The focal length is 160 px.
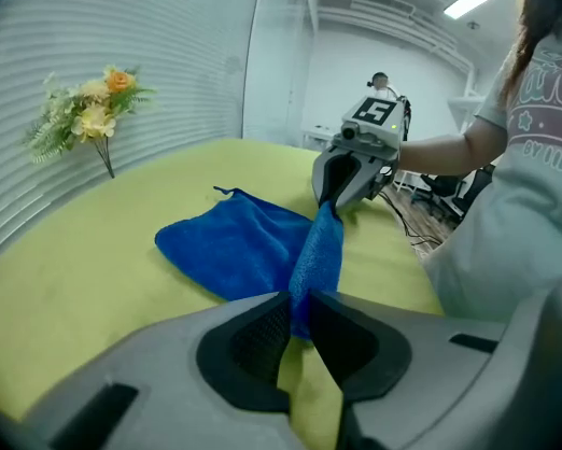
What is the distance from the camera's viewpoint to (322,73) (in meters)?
1.928

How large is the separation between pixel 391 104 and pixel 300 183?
0.720ft

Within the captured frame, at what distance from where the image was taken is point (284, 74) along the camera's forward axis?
1.109m

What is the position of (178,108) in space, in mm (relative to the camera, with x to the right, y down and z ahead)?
(-329, -353, 390)

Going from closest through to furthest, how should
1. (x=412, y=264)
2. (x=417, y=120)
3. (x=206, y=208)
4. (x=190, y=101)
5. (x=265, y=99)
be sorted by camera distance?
1. (x=412, y=264)
2. (x=206, y=208)
3. (x=190, y=101)
4. (x=265, y=99)
5. (x=417, y=120)

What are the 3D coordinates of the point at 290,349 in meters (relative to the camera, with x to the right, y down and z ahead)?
(0.005, 0.090, 0.103)

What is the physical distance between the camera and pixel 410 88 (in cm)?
170.9

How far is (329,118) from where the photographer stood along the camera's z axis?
7.589 feet

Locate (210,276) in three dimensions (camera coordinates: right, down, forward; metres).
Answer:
(-0.062, 0.045, 0.136)

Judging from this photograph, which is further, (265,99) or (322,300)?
(265,99)

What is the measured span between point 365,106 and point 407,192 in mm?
3546

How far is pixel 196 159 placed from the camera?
15.59 inches

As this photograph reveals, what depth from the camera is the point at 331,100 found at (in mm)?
2144

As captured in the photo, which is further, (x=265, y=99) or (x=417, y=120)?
(x=417, y=120)

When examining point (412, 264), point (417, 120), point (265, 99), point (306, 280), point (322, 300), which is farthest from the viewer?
point (417, 120)

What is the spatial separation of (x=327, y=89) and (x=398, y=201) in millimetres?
2205

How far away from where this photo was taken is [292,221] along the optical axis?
0.212 meters

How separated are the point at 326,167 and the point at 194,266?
202 millimetres

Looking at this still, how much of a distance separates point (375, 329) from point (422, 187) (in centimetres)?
381.4

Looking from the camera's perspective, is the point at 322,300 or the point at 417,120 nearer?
the point at 322,300

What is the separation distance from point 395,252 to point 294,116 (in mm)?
2212

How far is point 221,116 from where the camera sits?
59.7 cm

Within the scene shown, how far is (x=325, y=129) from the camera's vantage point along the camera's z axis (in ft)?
6.855
